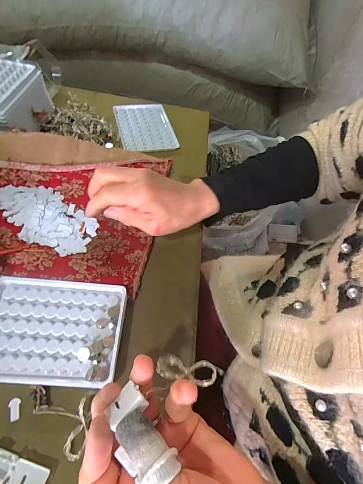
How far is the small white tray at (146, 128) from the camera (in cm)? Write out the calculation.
Edges: (113, 106), (179, 147)
Real size ~ 14.0 cm
Apparent size = sqrt((179 - 113)**2 + (147 - 106)**2) = 78 px
Focal length ~ 260 px
Distance from the camera = focal length * real size / apparent size = 260 * 14.0 / 78 = 46.7 cm
